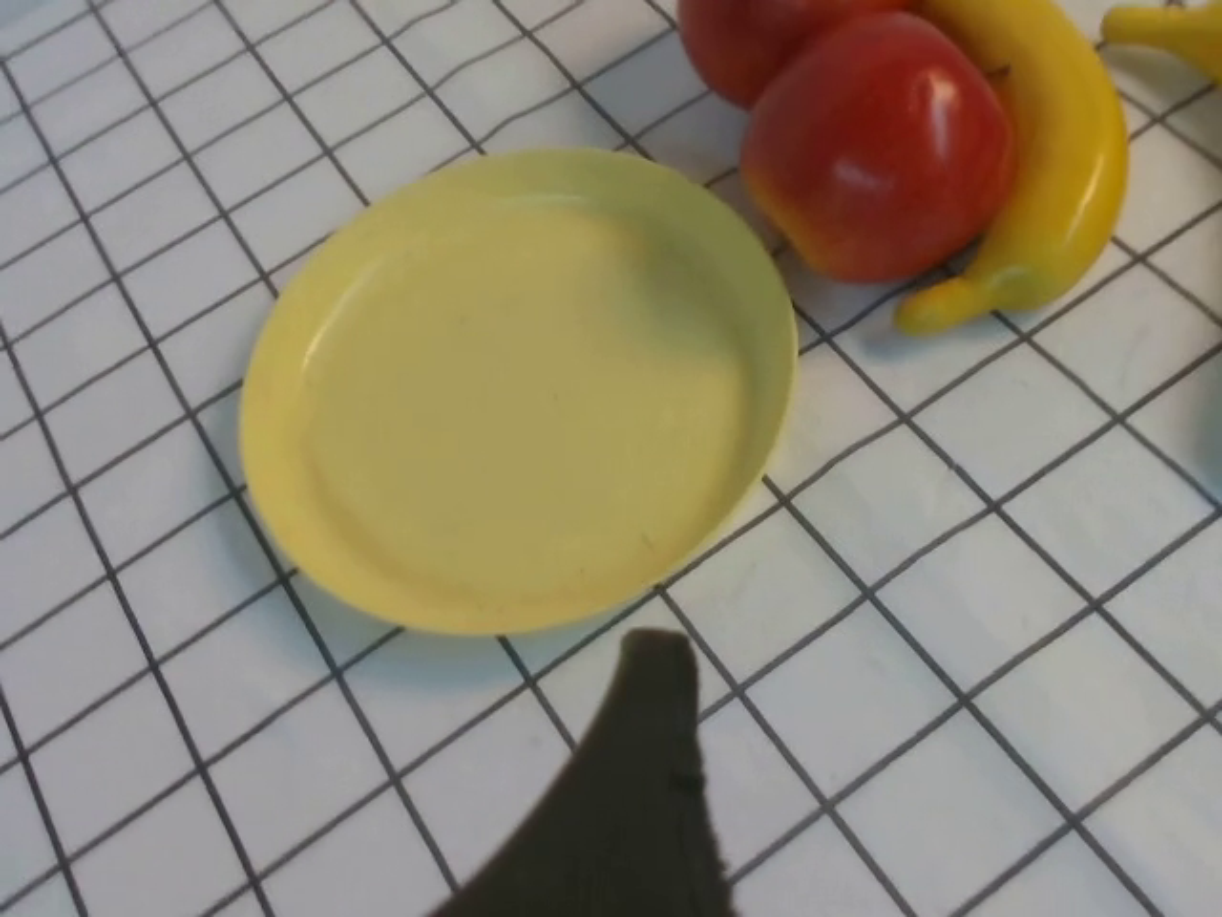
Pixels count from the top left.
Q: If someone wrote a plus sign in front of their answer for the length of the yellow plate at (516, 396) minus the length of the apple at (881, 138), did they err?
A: no
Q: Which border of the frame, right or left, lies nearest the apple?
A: right
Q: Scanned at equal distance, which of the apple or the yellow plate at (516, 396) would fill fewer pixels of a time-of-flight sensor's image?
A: the apple
